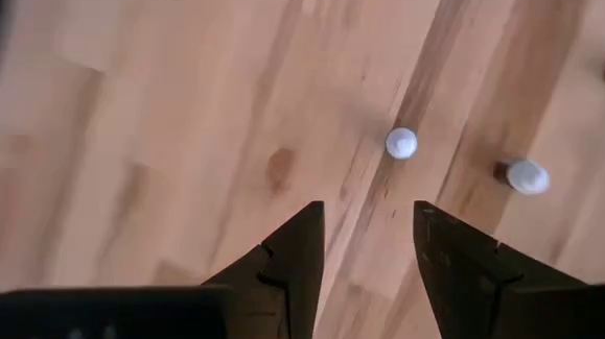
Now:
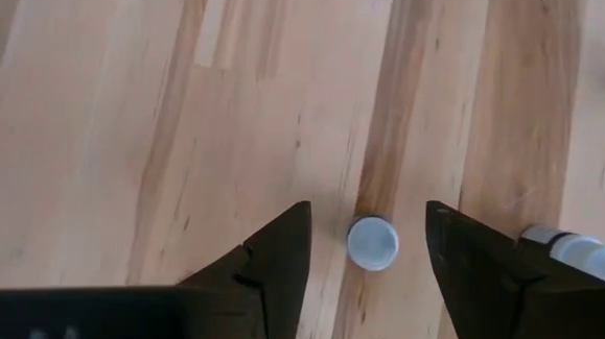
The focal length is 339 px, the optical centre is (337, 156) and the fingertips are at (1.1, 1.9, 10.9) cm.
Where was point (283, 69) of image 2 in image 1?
[362, 22]
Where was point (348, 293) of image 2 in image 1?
[379, 177]
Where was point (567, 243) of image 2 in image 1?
[517, 163]
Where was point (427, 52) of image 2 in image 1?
[464, 26]
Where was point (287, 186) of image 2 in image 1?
[350, 106]
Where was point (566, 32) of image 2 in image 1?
[571, 22]
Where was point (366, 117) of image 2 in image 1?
[411, 66]
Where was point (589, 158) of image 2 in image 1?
[559, 116]
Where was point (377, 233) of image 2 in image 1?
[404, 139]
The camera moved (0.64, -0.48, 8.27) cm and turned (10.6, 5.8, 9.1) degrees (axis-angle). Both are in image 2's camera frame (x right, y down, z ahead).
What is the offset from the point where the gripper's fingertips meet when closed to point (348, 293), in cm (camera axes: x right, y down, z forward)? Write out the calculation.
In image 1: (379, 177)
Lens distortion: small
With the camera's turn undone = (379, 177) rotated by (-10.6, -5.8, -9.1) degrees = (353, 236)
Disparity in y = 236 - 293 = -57 px
Pixels from centre = 236 - 156 = 80 px
Depth = (focal length * move down - pixels from centre * move ahead) / disparity = (339 * (-0.48) - 80 * 8.27) / (-57) = (-162.72 - 661.6) / (-57) = -824.32 / (-57) = 14.5 cm
Right of the camera = (x - centre x) * depth / focal length = (348 - 337) * 14.5 / 339 = 0.5 cm
Down from the camera = (y - centre y) * depth / focal length = (293 - 156) * 14.5 / 339 = 5.9 cm
From the fingertips = (right, down, depth) - fingertips = (0.5, 5.9, 14.5) - (1.1, 1.9, 10.9) = (-0.6, 4.0, 3.6) cm
Between the fingers? no
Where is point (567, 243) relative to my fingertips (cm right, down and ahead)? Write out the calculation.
In image 1: (517, 163)
Lens distortion: small
With the camera's turn undone = (517, 163) rotated by (-10.6, -5.8, -9.1) degrees = (481, 199)
Disparity in x = 481 - 567 = -86 px
Pixels from centre = 481 - 337 = 144 px
Depth = (focal length * move right - pixels from centre * move ahead) / disparity = (339 * 0.64 - 144 * 8.27) / (-86) = (216.96 - 1190.88) / (-86) = -973.92 / (-86) = 11.3 cm
Right of the camera = (x - centre x) * depth / focal length = (567 - 337) * 11.3 / 339 = 7.7 cm
Down from the camera = (y - centre y) * depth / focal length = (243 - 156) * 11.3 / 339 = 2.9 cm
From the fingertips = (right, down, depth) - fingertips = (7.7, 2.9, 11.3) - (1.1, 1.9, 10.9) = (6.6, 1.0, 0.4) cm
Between the fingers? no
